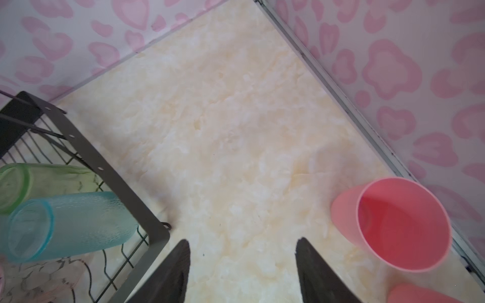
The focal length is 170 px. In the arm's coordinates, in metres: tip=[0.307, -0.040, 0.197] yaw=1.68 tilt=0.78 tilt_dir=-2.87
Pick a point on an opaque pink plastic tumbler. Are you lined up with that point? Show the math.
Opaque pink plastic tumbler: at (393, 225)
Spot straight below the gripper: (259, 223)
Gap right in the image ~ 0.170 m
Gap up in the image ~ 0.003 m
Image right, in the arm's axes = (cos(yaw), sin(yaw)) = (cos(1.68), sin(1.68)) = (-0.109, 0.994)
Image up, in the arm's axes = (-sin(yaw), cos(yaw)) = (-0.994, -0.109)
Move = gap right * image right + gap up * image up = 0.170 * (-0.109, 0.994) + 0.003 * (-0.994, -0.109) = (-0.022, 0.169) m
Target = tip + move = (0.307, -0.040) + (-0.022, 0.169) = (0.285, 0.129) m
Distance to move = sqrt((-0.022)**2 + 0.169**2) = 0.170 m
Lined up (within 0.02 m)? 0.170 >= 0.02, so no
